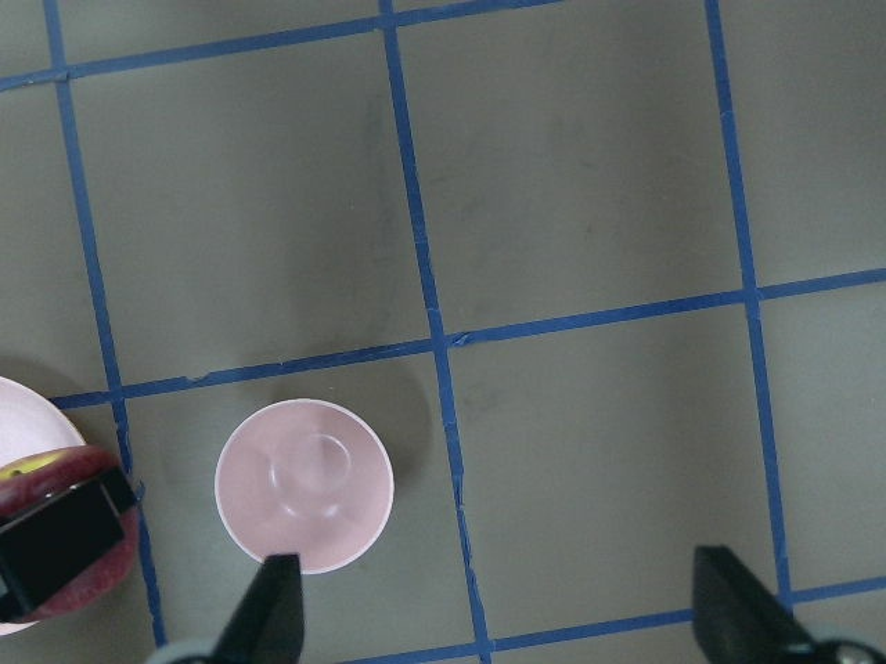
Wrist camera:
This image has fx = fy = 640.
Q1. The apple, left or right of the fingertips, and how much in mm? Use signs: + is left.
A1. 219

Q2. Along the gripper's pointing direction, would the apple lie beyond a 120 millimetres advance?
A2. Yep.

